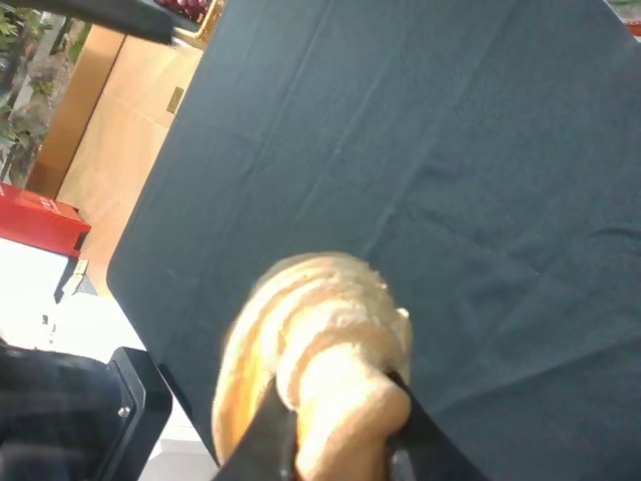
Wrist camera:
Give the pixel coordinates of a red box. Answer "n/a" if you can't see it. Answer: 35,225
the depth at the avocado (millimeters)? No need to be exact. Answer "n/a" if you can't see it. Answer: n/a
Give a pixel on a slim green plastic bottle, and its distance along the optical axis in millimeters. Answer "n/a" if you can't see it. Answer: n/a
